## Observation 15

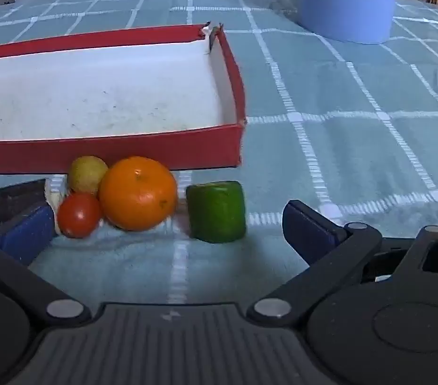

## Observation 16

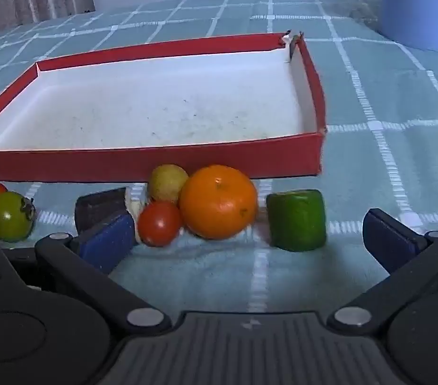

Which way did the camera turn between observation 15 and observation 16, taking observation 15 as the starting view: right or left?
Left

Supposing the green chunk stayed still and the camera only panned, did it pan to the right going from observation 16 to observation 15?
Yes

